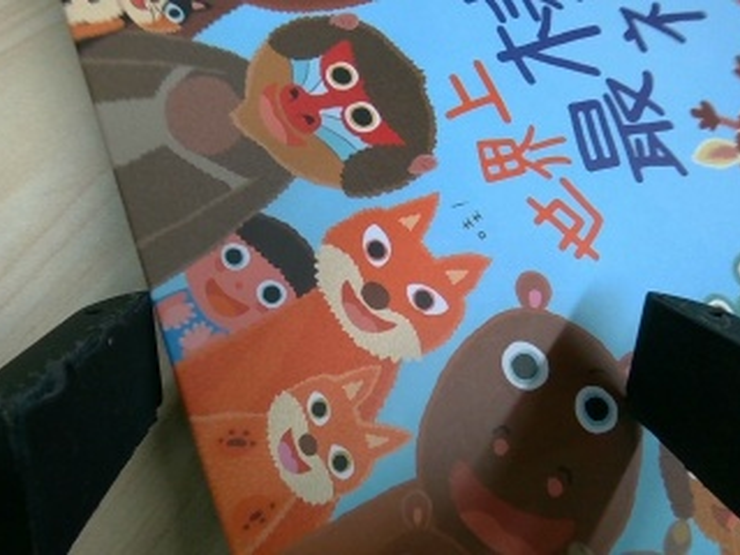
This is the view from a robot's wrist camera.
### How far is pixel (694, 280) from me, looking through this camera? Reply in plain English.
Pixel (694, 280) lies at roughly 108 mm from the camera.

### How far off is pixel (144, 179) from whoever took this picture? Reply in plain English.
Looking through the camera, pixel (144, 179) is about 92 mm away.

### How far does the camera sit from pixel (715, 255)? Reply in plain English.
Relative to the camera, pixel (715, 255) sits at a depth of 111 mm.

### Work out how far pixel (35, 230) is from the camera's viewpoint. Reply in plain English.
The distance between the lens and pixel (35, 230) is 108 mm.

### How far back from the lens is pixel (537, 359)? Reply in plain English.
The distance between the lens and pixel (537, 359) is 95 mm.

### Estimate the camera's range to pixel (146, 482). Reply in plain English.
Seen from the camera, pixel (146, 482) lies at a depth of 101 mm.

